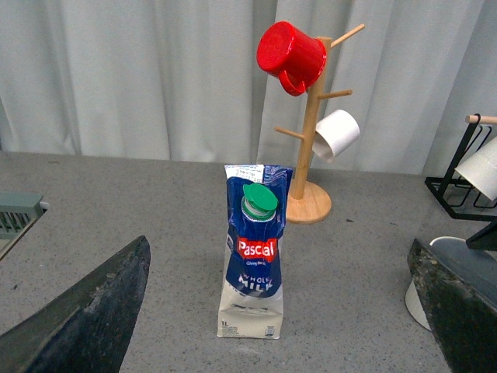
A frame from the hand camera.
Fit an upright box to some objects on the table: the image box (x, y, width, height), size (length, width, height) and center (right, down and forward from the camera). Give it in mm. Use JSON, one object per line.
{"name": "blue and white milk carton", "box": [217, 165, 75, 174], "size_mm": [78, 69, 200], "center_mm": [3, 88, 320]}

